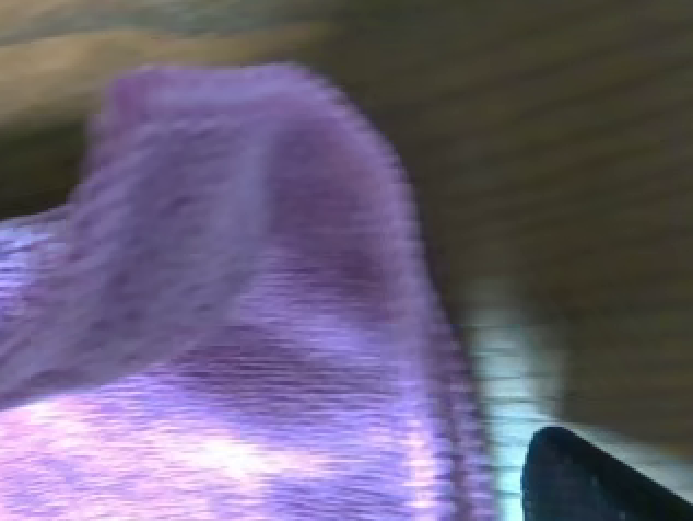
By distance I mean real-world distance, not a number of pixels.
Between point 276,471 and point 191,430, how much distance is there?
17 mm

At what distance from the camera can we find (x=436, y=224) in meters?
0.11

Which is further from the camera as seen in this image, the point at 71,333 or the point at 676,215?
the point at 71,333

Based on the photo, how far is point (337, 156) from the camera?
0.368 feet

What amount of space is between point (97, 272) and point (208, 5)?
0.05 meters

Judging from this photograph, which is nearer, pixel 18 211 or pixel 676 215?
pixel 676 215

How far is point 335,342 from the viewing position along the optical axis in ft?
0.39

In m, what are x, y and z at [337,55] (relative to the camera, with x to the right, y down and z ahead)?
(-0.002, -0.032, 0.111)

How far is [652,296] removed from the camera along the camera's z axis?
0.11m

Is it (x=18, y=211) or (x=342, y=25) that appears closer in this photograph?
(x=342, y=25)

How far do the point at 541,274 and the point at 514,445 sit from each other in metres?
0.03

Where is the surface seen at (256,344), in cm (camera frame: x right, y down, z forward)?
(-1.5, 1.4, 12.0)

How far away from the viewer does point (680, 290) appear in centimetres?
10.5

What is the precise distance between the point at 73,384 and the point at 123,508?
0.03 meters

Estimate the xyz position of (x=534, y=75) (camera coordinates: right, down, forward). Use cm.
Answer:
(2.6, -2.6, 10.4)

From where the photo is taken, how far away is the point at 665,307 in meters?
0.11

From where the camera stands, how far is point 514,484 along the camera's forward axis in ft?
0.38

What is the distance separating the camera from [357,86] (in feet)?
0.36

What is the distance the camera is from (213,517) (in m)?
0.13

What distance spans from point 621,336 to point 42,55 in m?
0.11

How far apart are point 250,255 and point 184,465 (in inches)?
1.63
